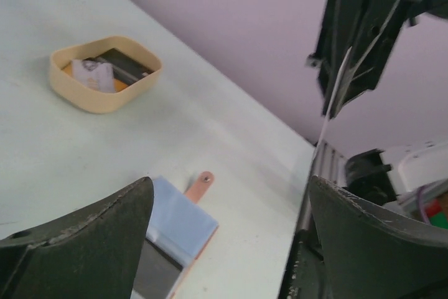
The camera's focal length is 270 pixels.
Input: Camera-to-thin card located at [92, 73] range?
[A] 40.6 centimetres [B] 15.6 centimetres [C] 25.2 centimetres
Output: [A]
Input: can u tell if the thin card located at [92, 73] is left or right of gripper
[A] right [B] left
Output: [B]
